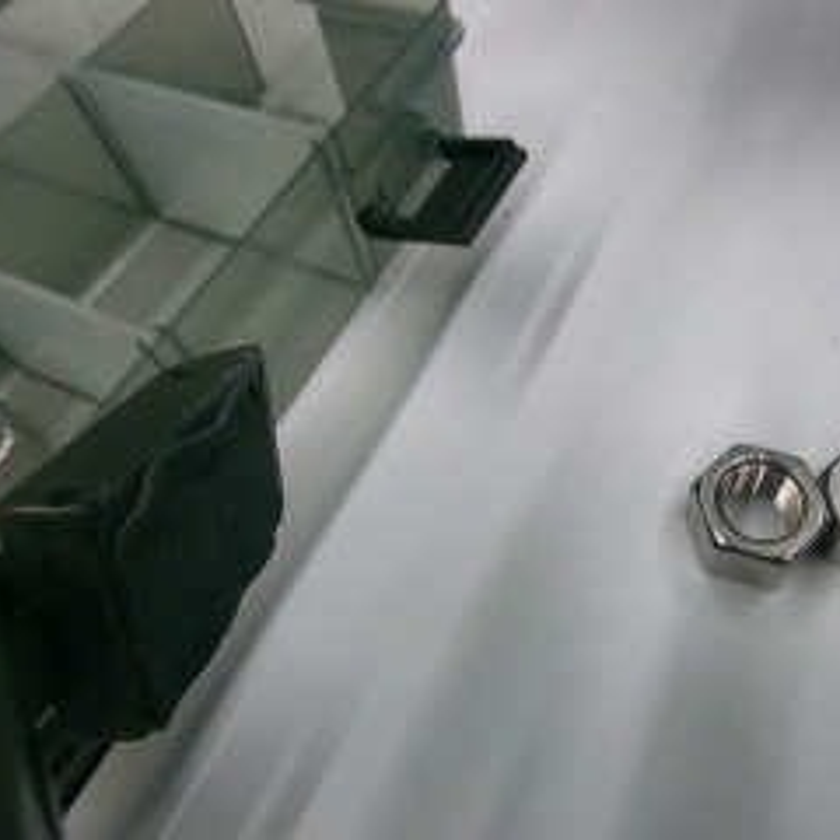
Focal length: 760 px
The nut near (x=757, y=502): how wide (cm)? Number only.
2.0
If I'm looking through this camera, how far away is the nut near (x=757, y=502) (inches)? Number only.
5.5
